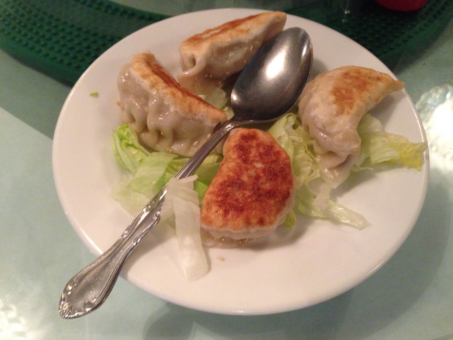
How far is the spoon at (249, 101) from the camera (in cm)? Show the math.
Edge pixels: (309, 36), (80, 316)
True size parallel to the image plane ≈ 18.9 cm
Apparent size = √((309 − 80)² + (316 − 36)²) = 362 px
Focal length ≈ 430 px
Distance = focal length × true size / apparent size = 430 × 18.9 / 362 = 22.5 cm
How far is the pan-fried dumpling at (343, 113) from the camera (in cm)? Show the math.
Edge pixels: (390, 76), (325, 179)
True size parallel to the image plane ≈ 7.1 cm
Apparent size = √((390 − 325)² + (179 − 76)²) = 122 px
Distance = focal length × true size / apparent size = 430 × 7.1 / 122 = 25.0 cm
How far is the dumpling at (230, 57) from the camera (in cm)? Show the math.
Edge pixels: (178, 80), (285, 13)
True size parallel to the image plane ≈ 8.2 cm
Apparent size = √((285 − 178)² + (80 − 13)²) = 126 px
Distance = focal length × true size / apparent size = 430 × 8.2 / 126 = 28.0 cm
